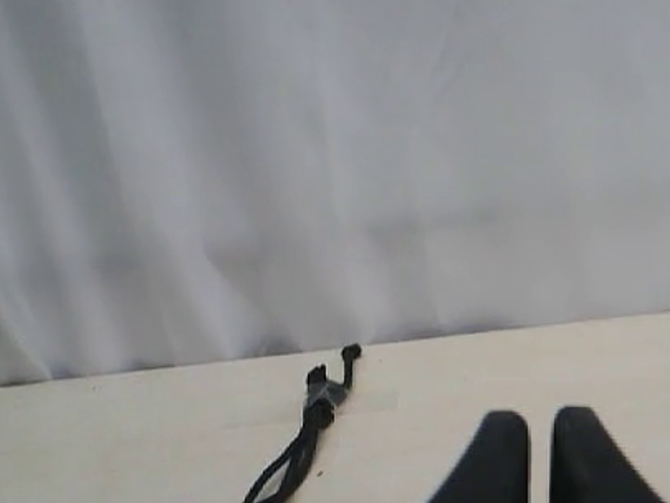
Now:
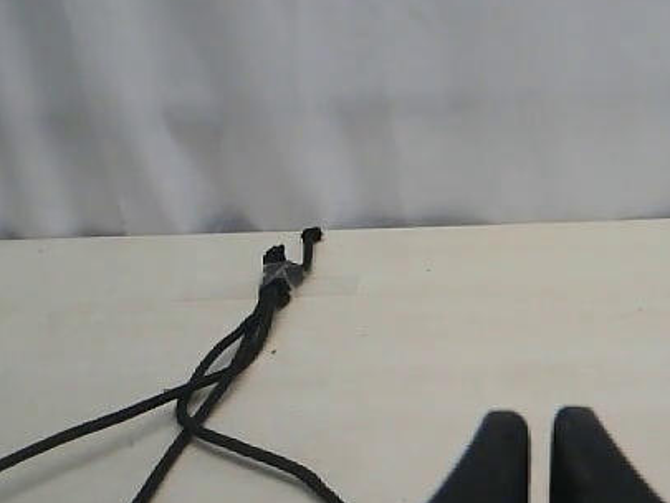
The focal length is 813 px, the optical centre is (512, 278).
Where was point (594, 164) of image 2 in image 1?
[621, 261]
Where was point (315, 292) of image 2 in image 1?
[357, 409]
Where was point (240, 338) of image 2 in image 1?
[287, 462]
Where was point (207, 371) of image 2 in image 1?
[257, 498]
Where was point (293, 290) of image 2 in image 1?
[336, 409]
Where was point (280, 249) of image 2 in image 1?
[321, 369]
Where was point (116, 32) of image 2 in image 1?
[160, 176]
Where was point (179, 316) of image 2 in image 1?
[227, 444]
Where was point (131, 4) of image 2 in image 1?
[173, 149]
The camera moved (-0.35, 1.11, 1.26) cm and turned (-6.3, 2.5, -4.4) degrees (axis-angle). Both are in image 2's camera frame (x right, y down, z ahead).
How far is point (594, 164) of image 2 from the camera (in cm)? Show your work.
Same point in image 1: (621, 261)
Lens distortion: small
Corrected for the turn = (621, 261) rotated by (6.3, -2.5, 4.4) degrees = (590, 178)
Parallax in y = 178 - 164 = 14 px
Pixels from centre = 178 - 278 = -100 px
Depth = (focal length * move down - pixels from centre * move ahead) / parallax = (813 * 1.11 - (-100) * 1.26) / 14 = (902.43 - (-126)) / 14 = 1028.43 / 14 = 73.5 cm
